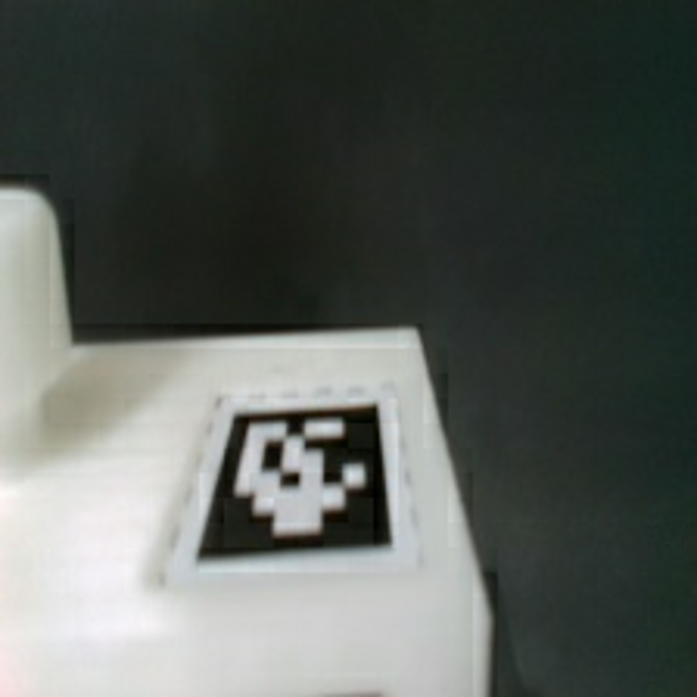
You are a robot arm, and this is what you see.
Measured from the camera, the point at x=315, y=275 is 14 cm away.
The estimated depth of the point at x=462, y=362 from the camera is 14 cm.
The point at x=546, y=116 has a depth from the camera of 13 cm.
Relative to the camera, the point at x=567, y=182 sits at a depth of 14 cm.
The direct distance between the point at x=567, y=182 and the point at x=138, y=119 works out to 11 cm.
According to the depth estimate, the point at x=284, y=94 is 13 cm from the camera.
